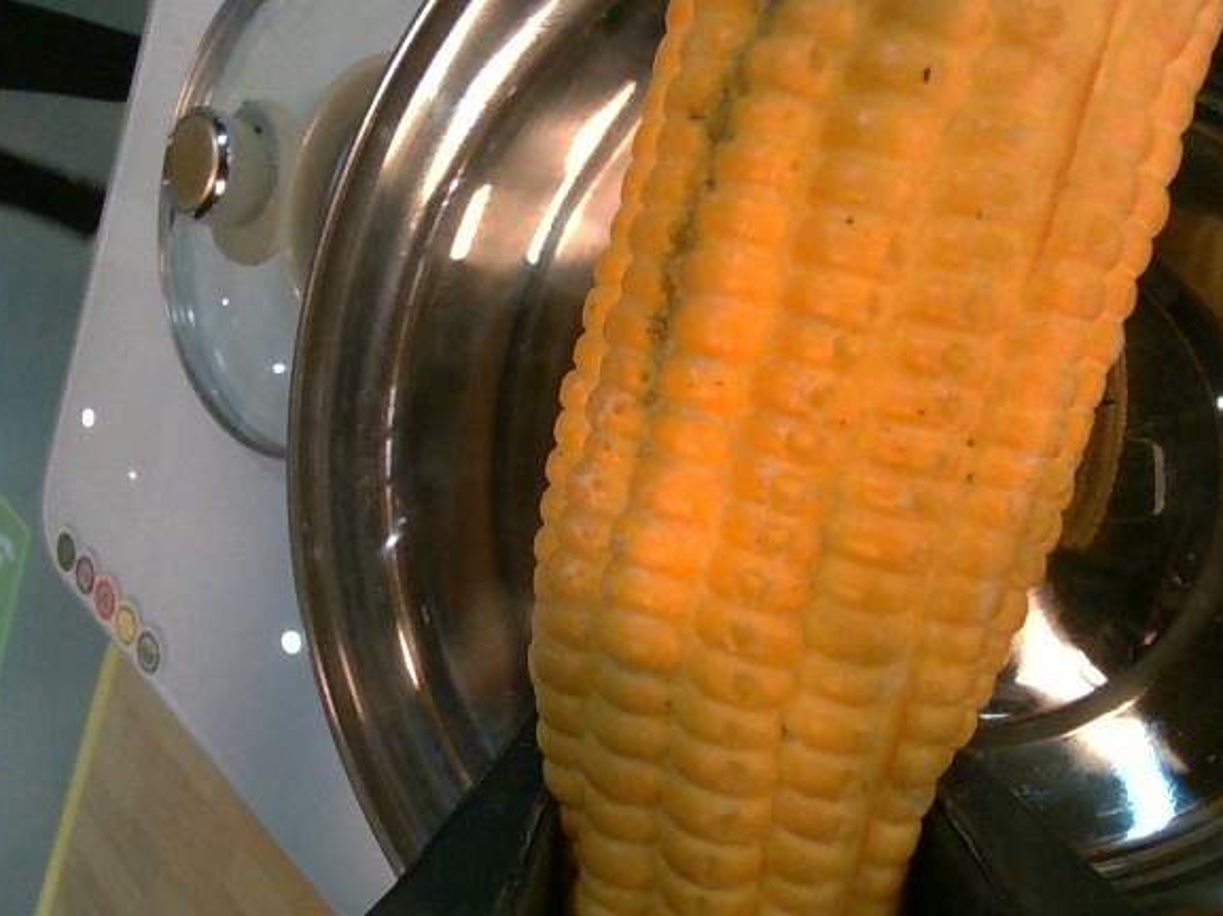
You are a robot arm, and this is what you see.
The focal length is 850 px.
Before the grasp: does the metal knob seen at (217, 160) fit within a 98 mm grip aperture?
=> yes
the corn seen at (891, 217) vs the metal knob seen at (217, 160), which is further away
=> metal knob
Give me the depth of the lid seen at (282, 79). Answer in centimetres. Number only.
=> 39.3
